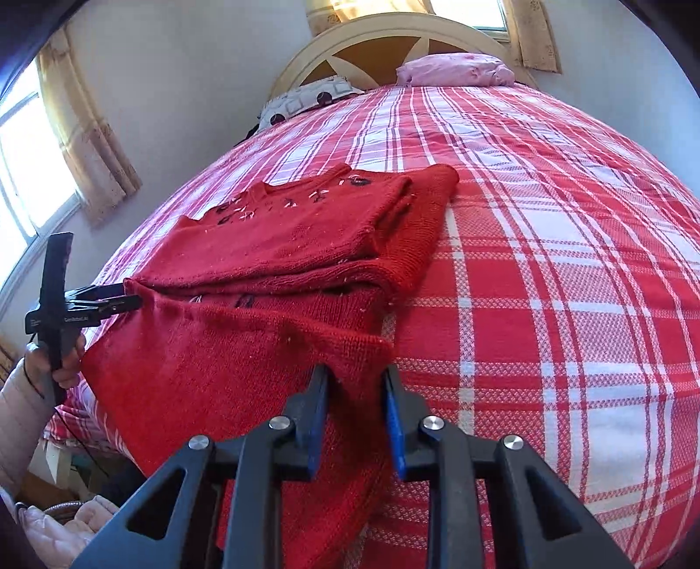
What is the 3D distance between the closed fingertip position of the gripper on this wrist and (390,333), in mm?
28

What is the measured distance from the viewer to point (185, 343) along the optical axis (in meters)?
0.18

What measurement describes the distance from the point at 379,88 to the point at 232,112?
1223mm

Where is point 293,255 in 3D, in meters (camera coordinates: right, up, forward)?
(-0.039, 0.030, 0.173)

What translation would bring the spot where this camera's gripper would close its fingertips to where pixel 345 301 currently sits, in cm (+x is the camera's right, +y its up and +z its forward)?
(-0.4, 3.6, 1.1)

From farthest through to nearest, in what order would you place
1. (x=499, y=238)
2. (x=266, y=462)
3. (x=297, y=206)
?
(x=297, y=206), (x=499, y=238), (x=266, y=462)

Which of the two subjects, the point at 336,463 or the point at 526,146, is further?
the point at 526,146

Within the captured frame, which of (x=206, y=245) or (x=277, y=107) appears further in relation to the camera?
(x=277, y=107)

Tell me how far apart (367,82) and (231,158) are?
110.6 centimetres

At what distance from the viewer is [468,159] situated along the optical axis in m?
0.27

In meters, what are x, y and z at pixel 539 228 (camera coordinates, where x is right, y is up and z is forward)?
(0.137, 0.053, 0.157)

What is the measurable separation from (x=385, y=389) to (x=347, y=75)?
187.6 cm

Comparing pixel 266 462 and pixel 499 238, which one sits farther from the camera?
pixel 499 238

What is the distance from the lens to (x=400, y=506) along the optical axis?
3.38 inches

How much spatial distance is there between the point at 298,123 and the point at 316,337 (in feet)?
3.61

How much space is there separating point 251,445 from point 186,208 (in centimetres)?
63.6

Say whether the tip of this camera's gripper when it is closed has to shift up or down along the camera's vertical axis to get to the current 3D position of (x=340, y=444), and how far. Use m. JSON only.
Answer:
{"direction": "down", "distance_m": 0.024}

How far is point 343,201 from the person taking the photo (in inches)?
8.06

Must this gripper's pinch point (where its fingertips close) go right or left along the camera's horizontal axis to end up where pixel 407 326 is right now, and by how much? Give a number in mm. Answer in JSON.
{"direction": "right", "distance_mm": 27}

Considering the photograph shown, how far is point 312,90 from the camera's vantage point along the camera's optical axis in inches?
42.55

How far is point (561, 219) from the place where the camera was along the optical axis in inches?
6.19

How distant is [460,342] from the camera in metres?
0.12

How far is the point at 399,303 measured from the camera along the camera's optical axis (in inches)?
5.74

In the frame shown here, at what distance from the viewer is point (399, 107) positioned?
1.999 feet

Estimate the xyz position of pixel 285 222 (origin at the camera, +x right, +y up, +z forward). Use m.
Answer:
(-0.059, 0.070, 0.226)

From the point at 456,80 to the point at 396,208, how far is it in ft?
3.94

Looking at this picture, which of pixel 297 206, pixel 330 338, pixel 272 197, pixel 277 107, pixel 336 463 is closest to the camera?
pixel 336 463
